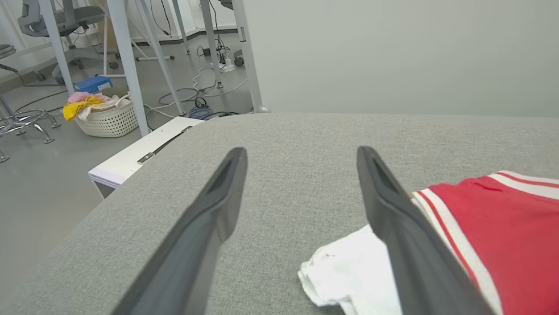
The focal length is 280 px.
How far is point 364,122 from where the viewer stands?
395 millimetres

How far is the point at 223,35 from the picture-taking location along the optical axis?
107.50 inches

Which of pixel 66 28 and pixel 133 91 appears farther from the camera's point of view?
pixel 66 28

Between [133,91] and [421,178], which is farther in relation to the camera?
[133,91]

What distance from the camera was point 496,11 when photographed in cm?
46.1

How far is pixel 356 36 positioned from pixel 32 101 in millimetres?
2411

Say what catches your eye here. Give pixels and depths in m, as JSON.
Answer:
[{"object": "sleeve", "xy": [347, 283], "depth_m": 0.197}, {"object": "grey wall", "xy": [439, 27], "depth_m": 0.508}]

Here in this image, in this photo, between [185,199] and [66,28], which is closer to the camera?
[185,199]

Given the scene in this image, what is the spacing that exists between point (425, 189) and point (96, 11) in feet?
8.81

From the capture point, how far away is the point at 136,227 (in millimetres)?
294

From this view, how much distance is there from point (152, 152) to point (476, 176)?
754 millimetres

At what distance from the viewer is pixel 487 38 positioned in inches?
19.38

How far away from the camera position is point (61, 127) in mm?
1549

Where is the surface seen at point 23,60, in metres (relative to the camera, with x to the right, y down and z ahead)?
(-2.247, -0.845, 2.364)

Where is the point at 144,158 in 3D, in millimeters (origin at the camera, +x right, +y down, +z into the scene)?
(-362, 2, 755)

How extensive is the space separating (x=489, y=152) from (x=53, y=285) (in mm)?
452

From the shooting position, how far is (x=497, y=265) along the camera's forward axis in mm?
182

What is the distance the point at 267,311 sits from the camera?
0.659 feet
